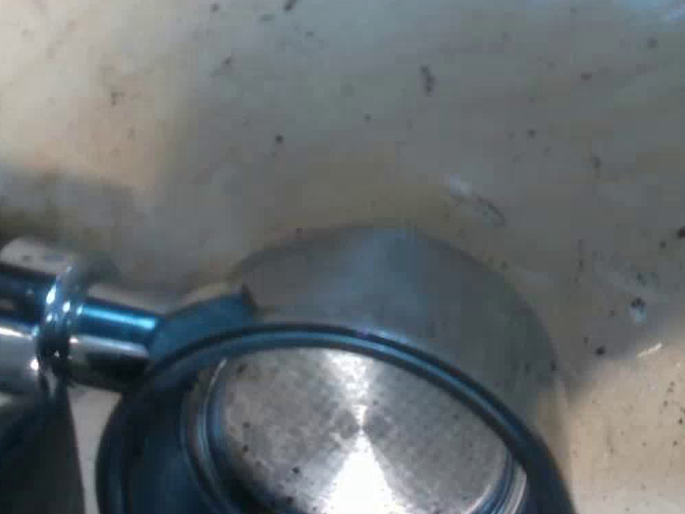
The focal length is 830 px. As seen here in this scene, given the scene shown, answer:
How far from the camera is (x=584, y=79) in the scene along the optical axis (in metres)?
0.11

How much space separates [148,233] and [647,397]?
0.274 ft

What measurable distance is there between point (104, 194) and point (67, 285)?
0.02 metres

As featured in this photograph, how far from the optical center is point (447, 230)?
0.12 meters

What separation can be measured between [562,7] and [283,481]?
0.08 meters

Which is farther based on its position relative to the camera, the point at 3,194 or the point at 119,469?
the point at 3,194

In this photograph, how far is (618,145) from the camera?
4.35 inches

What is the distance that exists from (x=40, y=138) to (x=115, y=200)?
0.050ft

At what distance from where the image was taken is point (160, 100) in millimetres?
129

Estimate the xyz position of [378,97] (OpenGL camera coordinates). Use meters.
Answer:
(0.005, 0.023, -0.118)

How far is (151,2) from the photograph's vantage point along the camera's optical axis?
12.3 cm

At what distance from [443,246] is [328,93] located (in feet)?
0.09

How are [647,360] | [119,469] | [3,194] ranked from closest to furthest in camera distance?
[119,469] < [647,360] < [3,194]

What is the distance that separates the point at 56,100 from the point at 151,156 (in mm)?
17

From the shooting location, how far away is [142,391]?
0.315 ft

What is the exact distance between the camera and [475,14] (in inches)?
4.29

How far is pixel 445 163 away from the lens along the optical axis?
4.69 inches

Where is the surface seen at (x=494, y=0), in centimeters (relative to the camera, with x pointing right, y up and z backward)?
(2.0, 3.3, -10.8)

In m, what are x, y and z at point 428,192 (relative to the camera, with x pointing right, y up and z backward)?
(0.013, 0.010, -0.122)

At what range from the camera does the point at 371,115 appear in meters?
0.12

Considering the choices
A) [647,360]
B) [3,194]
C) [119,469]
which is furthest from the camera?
[3,194]

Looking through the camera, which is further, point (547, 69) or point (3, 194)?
point (3, 194)
